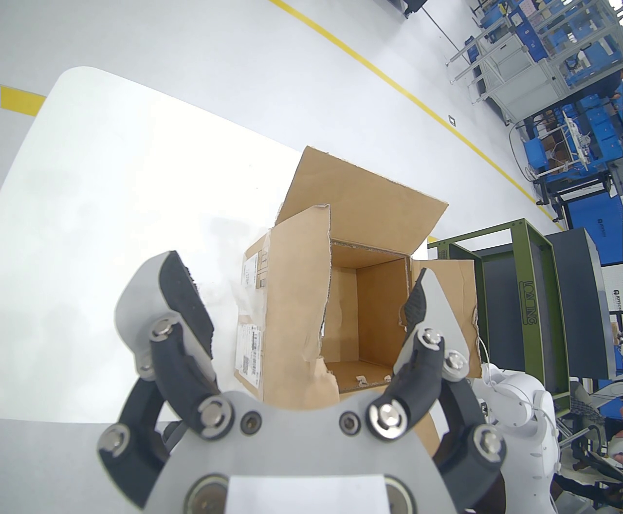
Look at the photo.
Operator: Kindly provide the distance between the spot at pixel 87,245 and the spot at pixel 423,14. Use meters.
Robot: around 4.505 meters
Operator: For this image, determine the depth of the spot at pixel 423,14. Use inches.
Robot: around 110.1 inches
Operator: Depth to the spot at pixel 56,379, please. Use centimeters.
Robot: around 30.4 centimeters
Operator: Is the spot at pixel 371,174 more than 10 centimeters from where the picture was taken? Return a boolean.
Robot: true
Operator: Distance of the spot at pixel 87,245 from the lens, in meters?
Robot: around 0.352 meters
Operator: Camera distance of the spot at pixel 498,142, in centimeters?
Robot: around 309.1 centimeters
